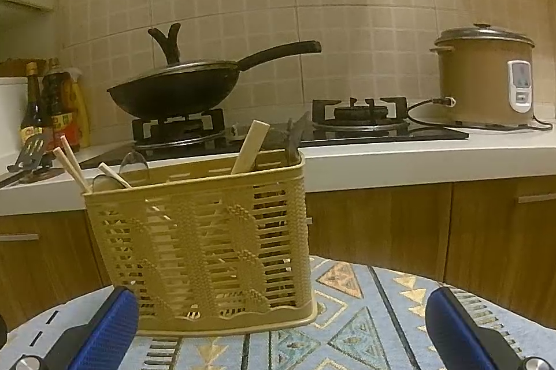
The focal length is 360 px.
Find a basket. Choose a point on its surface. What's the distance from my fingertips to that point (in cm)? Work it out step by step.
Where the fingertips would meet: pixel (287, 294), depth ~ 12.9 cm
Basket: pixel (210, 249), depth ~ 27.6 cm
Ahead = object depth - fingertip depth = 27.6 - 12.9 = 14.7 cm
Right of the fingertips ~ -5.9 cm
Down from the fingertips ~ 0.6 cm
Distance = sqrt(ahead**2 + right**2 + down**2) = sqrt(14.7**2 + (-5.9)**2 + 0.6**2) = 15.9 cm
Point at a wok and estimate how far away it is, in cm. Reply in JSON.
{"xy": [178, 90], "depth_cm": 66.7}
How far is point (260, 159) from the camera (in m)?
0.32
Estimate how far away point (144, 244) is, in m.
0.28
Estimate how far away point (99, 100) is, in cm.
102.4
